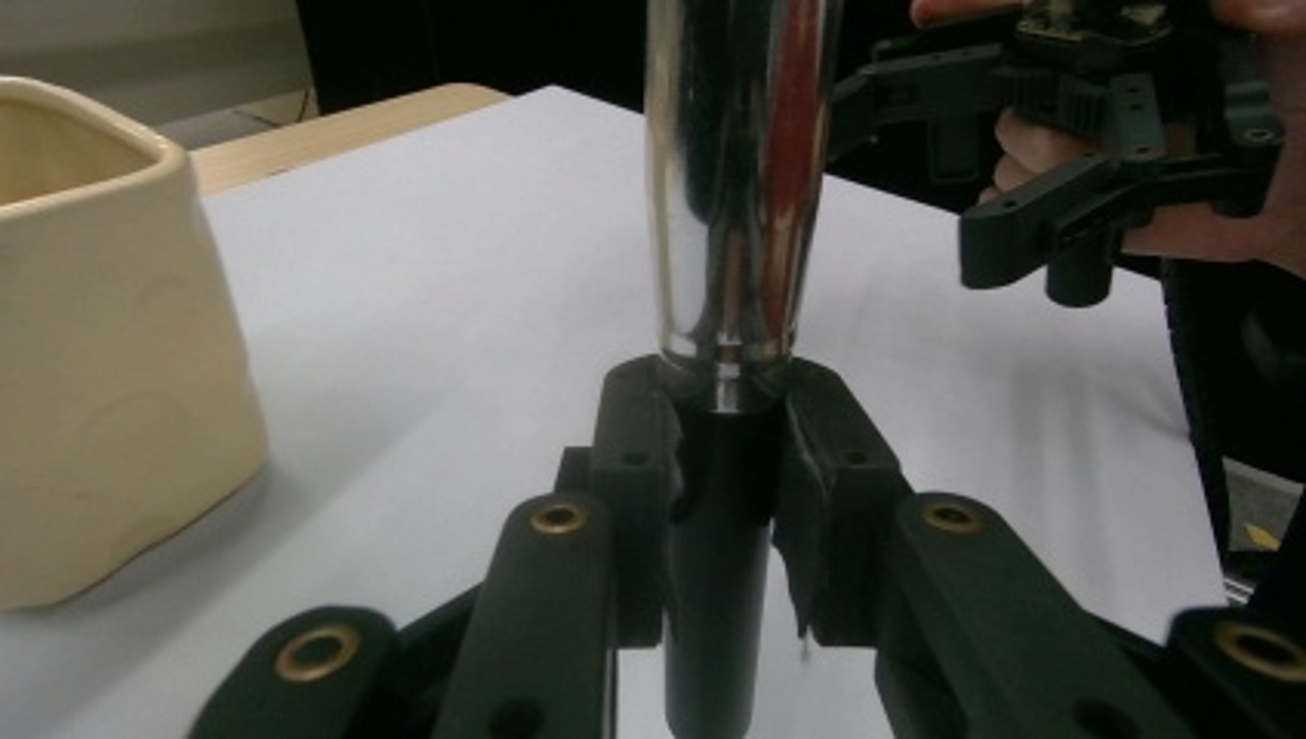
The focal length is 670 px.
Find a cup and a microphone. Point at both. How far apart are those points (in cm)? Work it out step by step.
Cup: at (109, 337), depth ≈ 15.2 cm
Microphone: at (737, 198), depth ≈ 6.7 cm
Offset across the image ≈ 13.4 cm
Depth offset = 15.2 - 6.7 = 8.5 cm
Total distance = √(offset across the image² + depth offset²) = √(13.4² + 8.5²) = 15.9 cm
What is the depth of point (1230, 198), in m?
0.16
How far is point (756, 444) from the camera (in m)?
0.08
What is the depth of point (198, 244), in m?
0.16
